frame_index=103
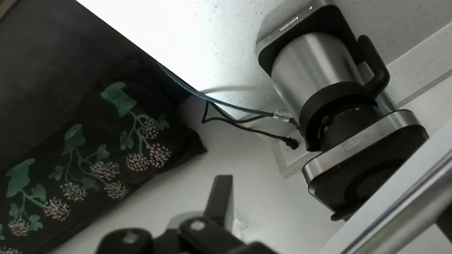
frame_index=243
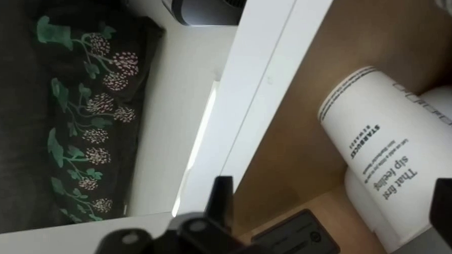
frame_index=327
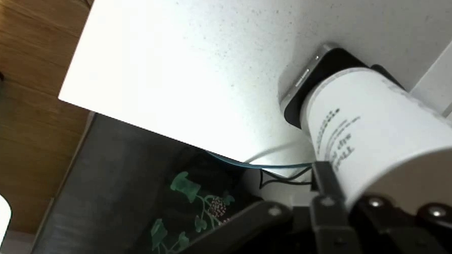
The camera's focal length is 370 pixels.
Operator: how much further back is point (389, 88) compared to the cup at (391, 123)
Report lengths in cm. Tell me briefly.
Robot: Point (389, 88) sits 3.1 centimetres further back.
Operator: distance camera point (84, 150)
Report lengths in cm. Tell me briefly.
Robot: Depth: 116.7 centimetres.
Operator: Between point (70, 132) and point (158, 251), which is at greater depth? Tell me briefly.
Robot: The farther one is point (70, 132).
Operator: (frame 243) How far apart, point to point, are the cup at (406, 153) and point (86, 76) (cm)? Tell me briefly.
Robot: Approximately 104.0 centimetres.
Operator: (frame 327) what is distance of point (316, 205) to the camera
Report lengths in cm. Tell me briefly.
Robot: Estimated at 12.3 centimetres.
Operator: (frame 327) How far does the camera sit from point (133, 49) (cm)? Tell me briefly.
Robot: Looks like 63.2 centimetres.
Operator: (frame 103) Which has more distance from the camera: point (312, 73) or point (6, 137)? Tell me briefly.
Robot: It would be point (6, 137).
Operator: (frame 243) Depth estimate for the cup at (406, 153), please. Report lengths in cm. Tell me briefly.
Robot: 18.8 centimetres or so.
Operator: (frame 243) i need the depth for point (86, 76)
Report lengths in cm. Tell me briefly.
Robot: Around 109.6 centimetres.
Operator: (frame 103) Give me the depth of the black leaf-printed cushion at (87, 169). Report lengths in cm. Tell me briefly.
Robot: The depth is 114.7 centimetres.
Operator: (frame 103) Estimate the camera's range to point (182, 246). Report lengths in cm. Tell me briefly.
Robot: Point (182, 246) sits about 11.0 centimetres away.
